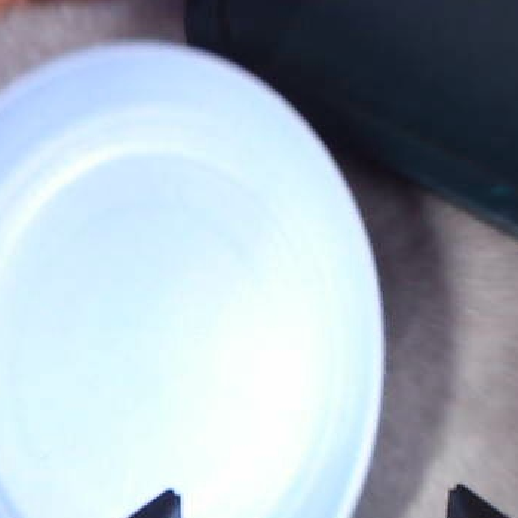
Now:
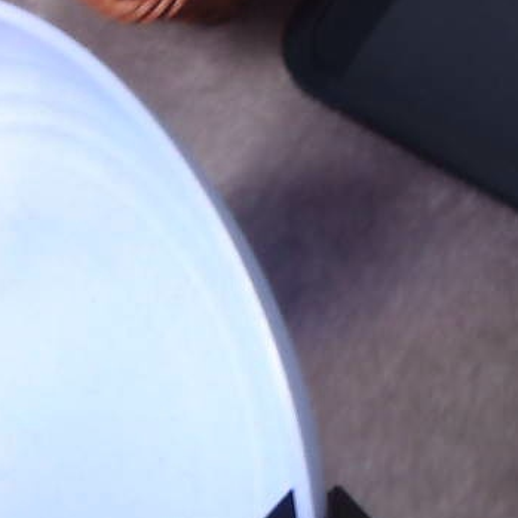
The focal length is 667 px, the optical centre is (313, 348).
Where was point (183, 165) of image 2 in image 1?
moved
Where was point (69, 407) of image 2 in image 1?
out of view
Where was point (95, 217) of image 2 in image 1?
out of view
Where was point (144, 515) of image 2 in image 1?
out of view
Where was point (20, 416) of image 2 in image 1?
out of view
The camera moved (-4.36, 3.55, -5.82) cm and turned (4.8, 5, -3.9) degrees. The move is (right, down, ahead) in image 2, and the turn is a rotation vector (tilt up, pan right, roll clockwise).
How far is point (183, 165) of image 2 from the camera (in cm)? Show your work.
Same point in image 1: it moved, so can't triangulate
Depth by eye ≈ 10.3 cm
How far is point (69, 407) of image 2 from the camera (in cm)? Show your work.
Same point in image 1: out of view, so can't triangulate
Depth by eye ≈ 16.3 cm
